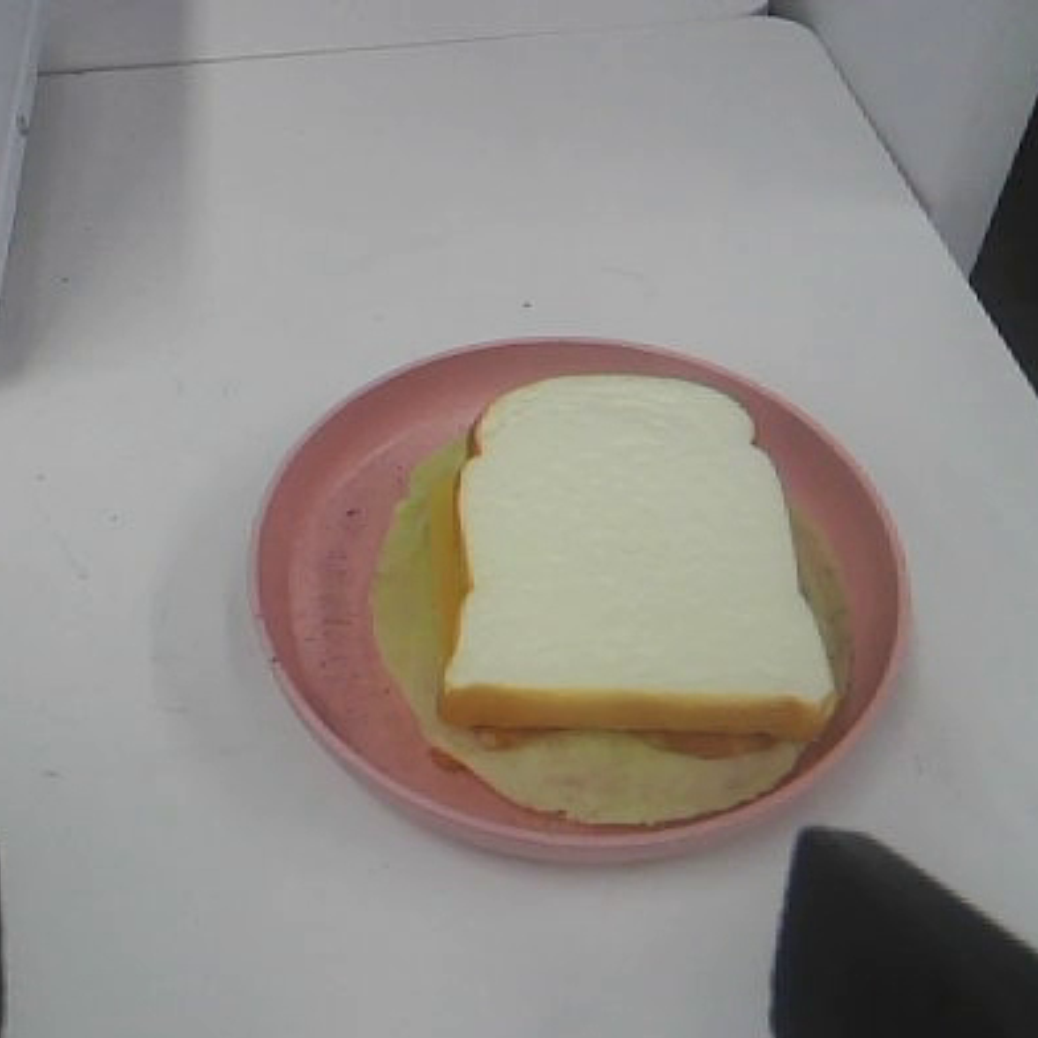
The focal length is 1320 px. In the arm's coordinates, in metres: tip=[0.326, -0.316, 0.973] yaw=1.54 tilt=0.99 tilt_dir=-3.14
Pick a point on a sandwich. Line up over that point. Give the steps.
Sandwich: pixel (626, 560)
Spot straight below the gripper: below the picture
Offset right in the picture ≈ 0.067 m
Offset up in the picture ≈ 0.191 m
Picture right, in the arm's axes = (cos(yaw), sin(yaw)) = (cos(1.54), sin(1.54)) = (0.031, 1.000)
Picture up, in the arm's axes = (-sin(yaw), cos(yaw)) = (-1.000, 0.031)
Move = offset right × picture right + offset up × picture up = 0.067 × (0.031, 1.000) + 0.191 × (-1.000, 0.031) = (-0.189, 0.073) m
Goal = tip + move = (0.326, -0.316) + (-0.189, 0.073) = (0.137, -0.243) m
Length of the move = √((-0.189)² + 0.073²) = 0.203 m
Lined up before the move (within 0.02 m)? 0.203 ≥ 0.02, so no
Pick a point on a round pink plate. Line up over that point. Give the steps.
Round pink plate: pixel (316, 570)
Spot straight below the gripper: below the picture
Offset right in the picture ≈ -0.030 m
Offset up in the picture ≈ 0.221 m
Picture right, in the arm's axes = (cos(yaw), sin(yaw)) = (cos(1.54), sin(1.54)) = (0.031, 1.000)
Picture up, in the arm's axes = (-sin(yaw), cos(yaw)) = (-1.000, 0.031)
Move = offset right × picture right + offset up × picture up = -0.030 × (0.031, 1.000) + 0.221 × (-1.000, 0.031) = (-0.222, -0.023) m
Goal = tip + move = (0.326, -0.316) + (-0.222, -0.023) = (0.104, -0.339) m
Length of the move = √((-0.222)² + (-0.023)²) = 0.223 m
Lined up before the move (within 0.02 m)? 0.223 ≥ 0.02, so no
